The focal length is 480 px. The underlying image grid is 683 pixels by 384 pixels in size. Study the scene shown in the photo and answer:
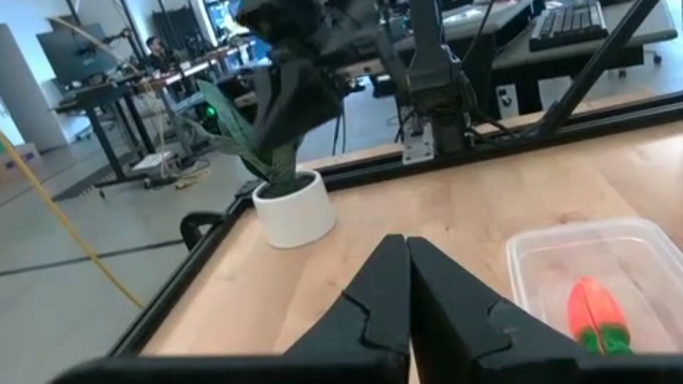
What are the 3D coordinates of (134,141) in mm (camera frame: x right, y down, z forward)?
(-2213, -545, 5170)

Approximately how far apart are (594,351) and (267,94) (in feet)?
1.010

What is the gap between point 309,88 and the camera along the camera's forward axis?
385mm

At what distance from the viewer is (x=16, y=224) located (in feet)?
15.248

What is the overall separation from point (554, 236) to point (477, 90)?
70.2 centimetres

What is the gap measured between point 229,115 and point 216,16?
5204mm

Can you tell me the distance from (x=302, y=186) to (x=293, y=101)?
0.290m

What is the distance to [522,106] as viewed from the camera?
1063mm

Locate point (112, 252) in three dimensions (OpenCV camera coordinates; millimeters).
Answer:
(-1570, 415, 3342)

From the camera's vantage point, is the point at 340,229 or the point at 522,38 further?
the point at 522,38

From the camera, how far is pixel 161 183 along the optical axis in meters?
4.561

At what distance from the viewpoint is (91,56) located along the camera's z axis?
4676 millimetres

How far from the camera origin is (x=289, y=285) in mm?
558

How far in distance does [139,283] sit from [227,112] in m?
2.489

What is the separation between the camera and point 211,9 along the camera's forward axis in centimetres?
528.4

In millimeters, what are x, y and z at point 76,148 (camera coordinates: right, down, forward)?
(-3215, -531, 5908)

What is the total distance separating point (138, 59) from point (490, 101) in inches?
180.49

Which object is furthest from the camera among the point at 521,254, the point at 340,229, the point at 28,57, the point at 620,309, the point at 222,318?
the point at 28,57

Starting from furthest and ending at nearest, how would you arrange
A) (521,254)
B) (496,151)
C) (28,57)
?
(28,57)
(496,151)
(521,254)

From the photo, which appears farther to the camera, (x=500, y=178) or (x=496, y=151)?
(x=496, y=151)

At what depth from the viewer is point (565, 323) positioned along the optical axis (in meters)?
0.372

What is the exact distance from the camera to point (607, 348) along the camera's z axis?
301 mm

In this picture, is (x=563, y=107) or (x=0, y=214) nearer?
(x=563, y=107)
